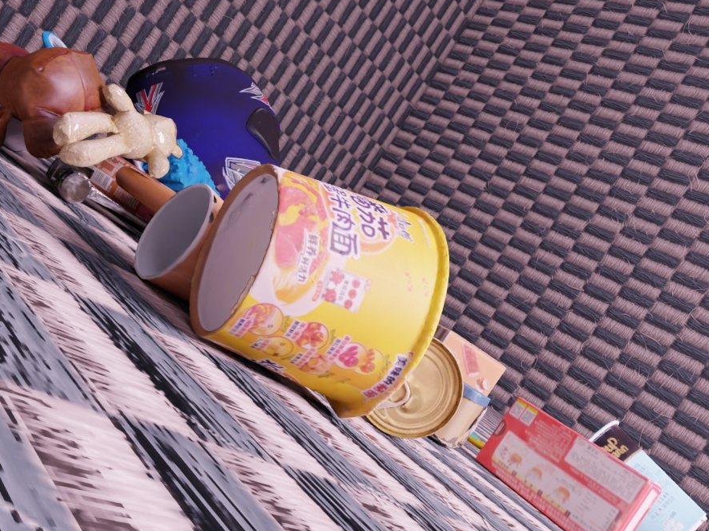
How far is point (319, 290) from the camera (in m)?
0.395
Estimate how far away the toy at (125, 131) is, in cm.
71.6
